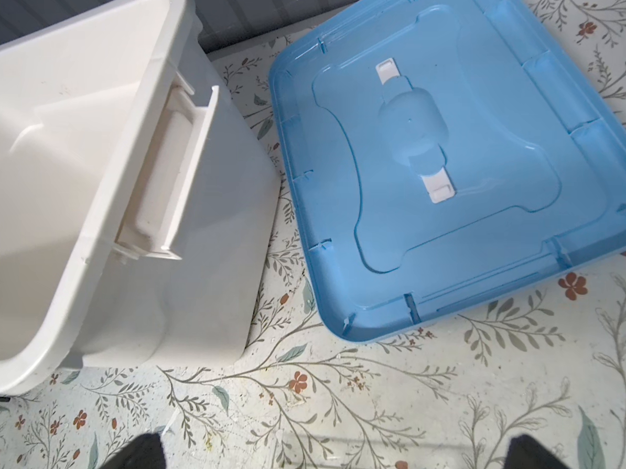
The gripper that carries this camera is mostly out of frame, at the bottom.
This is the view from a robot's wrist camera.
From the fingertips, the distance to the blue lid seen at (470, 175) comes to 24 cm.
